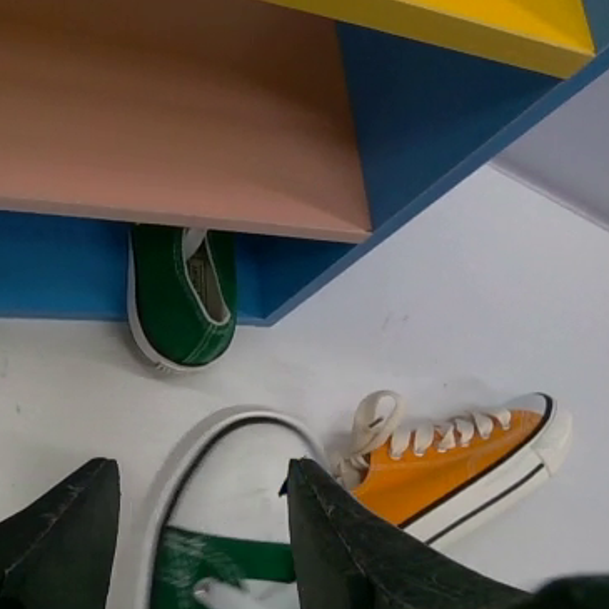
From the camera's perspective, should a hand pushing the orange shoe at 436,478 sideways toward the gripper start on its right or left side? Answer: Right
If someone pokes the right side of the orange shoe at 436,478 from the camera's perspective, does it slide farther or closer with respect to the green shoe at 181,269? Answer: Closer
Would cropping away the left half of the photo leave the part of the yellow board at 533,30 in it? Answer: Yes
